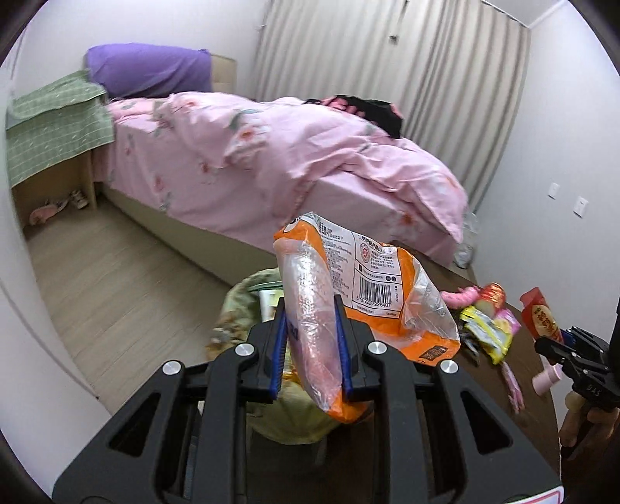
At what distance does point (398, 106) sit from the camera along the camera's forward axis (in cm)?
180.9

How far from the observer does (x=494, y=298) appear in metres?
0.371

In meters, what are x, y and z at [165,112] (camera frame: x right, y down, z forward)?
(-0.510, -0.487, 0.642)

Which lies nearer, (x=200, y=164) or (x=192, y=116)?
(x=192, y=116)

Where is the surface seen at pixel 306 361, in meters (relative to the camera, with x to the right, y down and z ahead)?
(0.000, 0.041, 0.080)

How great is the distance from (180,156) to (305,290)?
0.830 meters

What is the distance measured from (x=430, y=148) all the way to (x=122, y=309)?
248.5cm

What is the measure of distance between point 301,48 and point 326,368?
274.1 centimetres

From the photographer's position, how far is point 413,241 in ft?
1.799

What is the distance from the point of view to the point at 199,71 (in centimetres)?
143.0

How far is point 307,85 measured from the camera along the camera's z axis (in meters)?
2.034

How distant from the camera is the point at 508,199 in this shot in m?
1.333

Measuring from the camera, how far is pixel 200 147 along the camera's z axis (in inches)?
23.60

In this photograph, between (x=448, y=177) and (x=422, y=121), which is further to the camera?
(x=422, y=121)

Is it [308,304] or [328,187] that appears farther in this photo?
[328,187]

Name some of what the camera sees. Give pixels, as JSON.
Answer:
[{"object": "orange-and-clear snack bag", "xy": [360, 295]}]

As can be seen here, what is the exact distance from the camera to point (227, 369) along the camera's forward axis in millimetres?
66

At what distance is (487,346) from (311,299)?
0.412 meters
